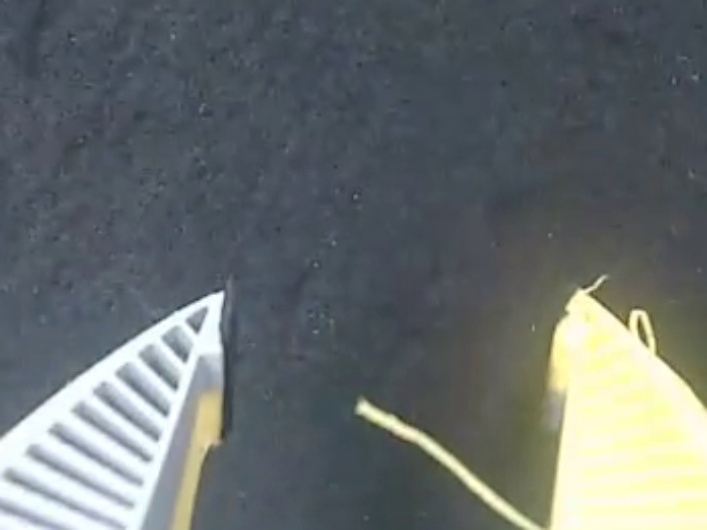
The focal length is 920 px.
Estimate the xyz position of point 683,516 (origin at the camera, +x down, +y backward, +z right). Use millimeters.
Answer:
(25, -93, 32)

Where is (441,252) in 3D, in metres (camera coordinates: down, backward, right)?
(-0.003, -0.228, 0.022)

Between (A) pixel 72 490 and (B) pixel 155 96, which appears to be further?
(B) pixel 155 96

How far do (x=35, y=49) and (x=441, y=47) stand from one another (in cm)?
10.6

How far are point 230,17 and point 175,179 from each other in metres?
0.05

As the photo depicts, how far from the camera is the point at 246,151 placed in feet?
0.76

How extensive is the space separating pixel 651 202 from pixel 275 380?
0.356 feet

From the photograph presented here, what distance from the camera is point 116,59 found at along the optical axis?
0.23 meters

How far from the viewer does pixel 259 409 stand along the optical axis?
211 mm

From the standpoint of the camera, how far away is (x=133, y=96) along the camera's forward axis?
229 mm

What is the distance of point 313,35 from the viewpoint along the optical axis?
24.3 cm

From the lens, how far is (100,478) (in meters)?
0.10

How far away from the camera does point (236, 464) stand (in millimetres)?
207

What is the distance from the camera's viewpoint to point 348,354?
217 mm

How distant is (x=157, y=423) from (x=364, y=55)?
158mm

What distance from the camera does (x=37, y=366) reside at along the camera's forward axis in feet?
0.68

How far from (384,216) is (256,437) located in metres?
0.06

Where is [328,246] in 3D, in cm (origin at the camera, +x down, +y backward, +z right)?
(-0.5, -22.5, -0.6)

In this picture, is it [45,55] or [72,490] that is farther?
[45,55]

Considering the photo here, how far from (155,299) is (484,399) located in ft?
0.26
